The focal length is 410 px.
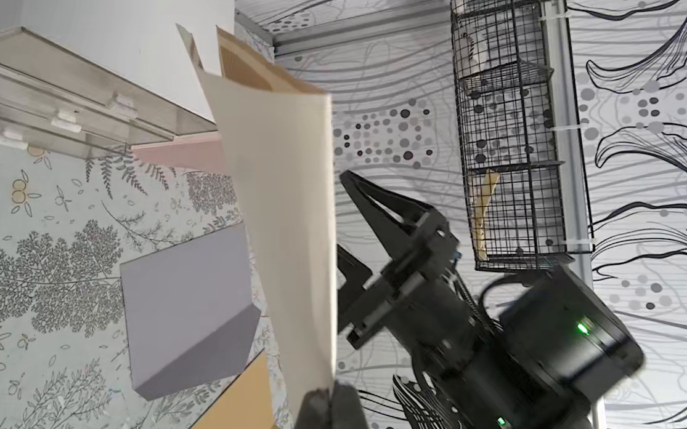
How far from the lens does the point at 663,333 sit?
61.6cm

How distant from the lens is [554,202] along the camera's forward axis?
0.62m

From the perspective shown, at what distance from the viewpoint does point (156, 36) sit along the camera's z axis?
23.0 centimetres

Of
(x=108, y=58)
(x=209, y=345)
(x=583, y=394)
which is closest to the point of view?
(x=108, y=58)

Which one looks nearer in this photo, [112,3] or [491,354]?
[112,3]

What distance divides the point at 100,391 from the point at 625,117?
71.6cm

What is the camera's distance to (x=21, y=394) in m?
0.30

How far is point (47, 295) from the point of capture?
31.5cm

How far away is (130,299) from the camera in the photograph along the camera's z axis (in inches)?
15.39

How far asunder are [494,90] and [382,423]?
1.791ft

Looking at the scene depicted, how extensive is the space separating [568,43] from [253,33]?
18.85 inches

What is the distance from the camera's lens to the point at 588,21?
614mm

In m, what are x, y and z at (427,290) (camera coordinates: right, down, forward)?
(0.059, 0.049, 0.307)

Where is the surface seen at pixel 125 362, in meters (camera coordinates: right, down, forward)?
(-0.201, 0.126, 0.387)

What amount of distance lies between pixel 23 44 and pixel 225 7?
0.16 m

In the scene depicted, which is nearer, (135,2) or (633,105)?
(135,2)

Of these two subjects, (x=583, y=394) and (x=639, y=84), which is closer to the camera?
(x=583, y=394)

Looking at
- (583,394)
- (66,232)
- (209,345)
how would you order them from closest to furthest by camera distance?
1. (583,394)
2. (66,232)
3. (209,345)

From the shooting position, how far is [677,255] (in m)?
0.60

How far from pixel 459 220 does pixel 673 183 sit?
0.29 meters

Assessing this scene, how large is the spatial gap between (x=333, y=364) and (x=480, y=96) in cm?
63.9

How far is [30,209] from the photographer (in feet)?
0.99

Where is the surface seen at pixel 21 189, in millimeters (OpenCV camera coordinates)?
(-238, -17, 295)
